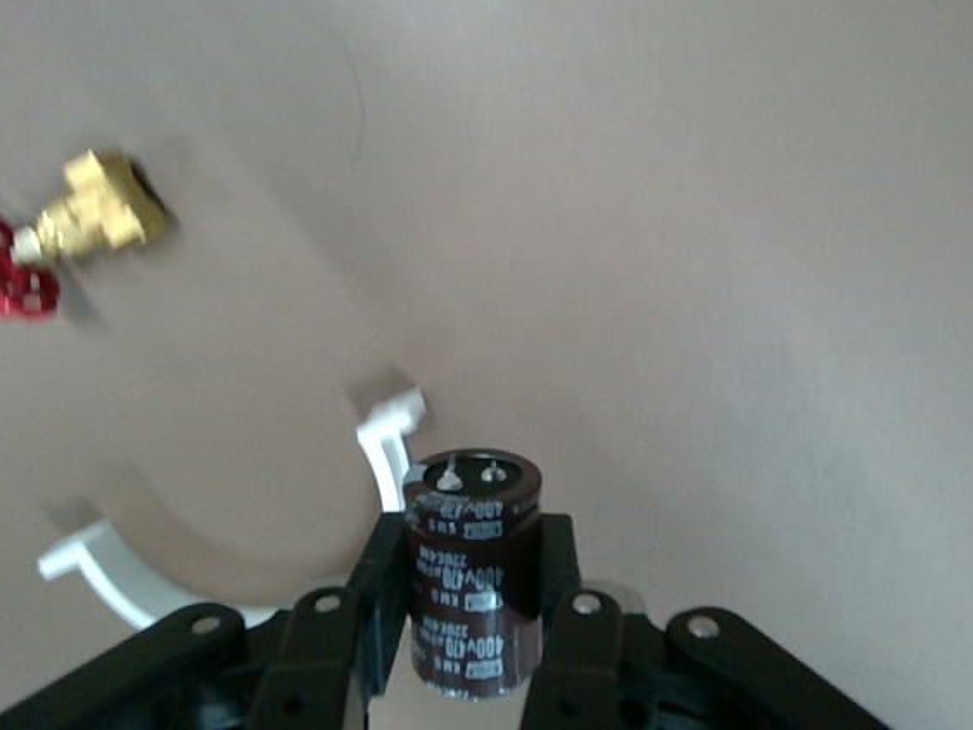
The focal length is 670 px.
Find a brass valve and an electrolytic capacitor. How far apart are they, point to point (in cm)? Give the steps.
Brass valve: pixel (108, 211), depth ≈ 26.7 cm
Electrolytic capacitor: pixel (472, 500), depth ≈ 13.3 cm
Difference across the image ≈ 17.4 cm
Depth difference = 26.7 - 13.3 = 13.4 cm
Straight-line distance = sqrt(difference across the image^2 + depth difference^2) = sqrt(17.4^2 + 13.4^2) = 22.0 cm
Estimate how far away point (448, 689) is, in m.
0.141
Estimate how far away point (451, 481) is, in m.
0.141
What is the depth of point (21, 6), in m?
0.269
